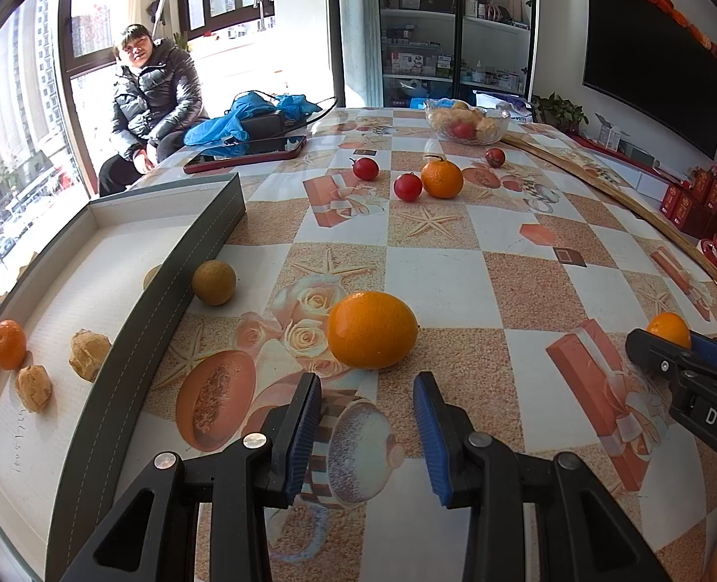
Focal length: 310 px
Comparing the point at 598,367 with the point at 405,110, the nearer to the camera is the point at 598,367.
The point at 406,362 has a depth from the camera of 13.4cm.
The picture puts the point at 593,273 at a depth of 17.5cm.
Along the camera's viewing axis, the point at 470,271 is 17.7cm out.
